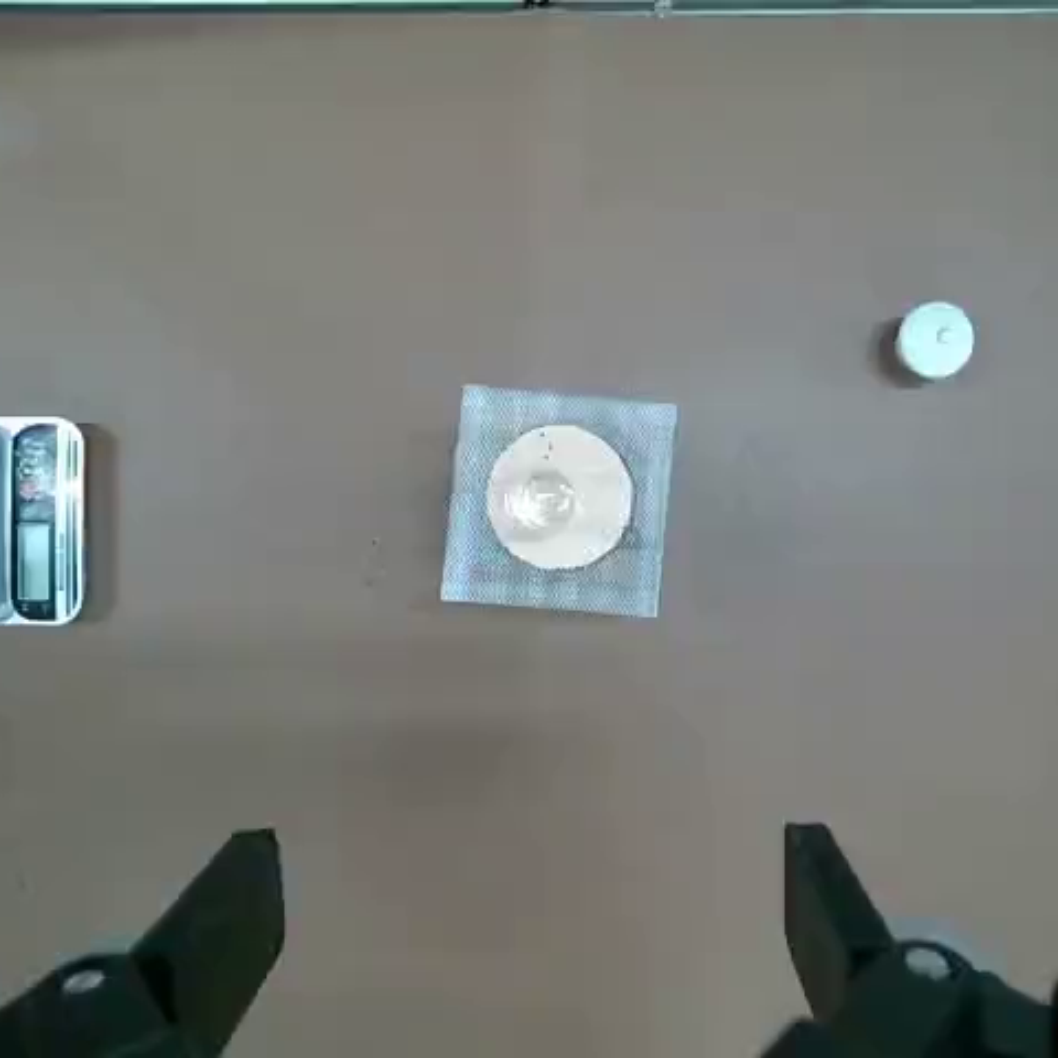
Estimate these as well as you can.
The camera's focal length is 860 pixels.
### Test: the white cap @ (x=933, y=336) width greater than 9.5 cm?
No.

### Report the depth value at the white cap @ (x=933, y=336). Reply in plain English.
Estimated at 58.1 cm.

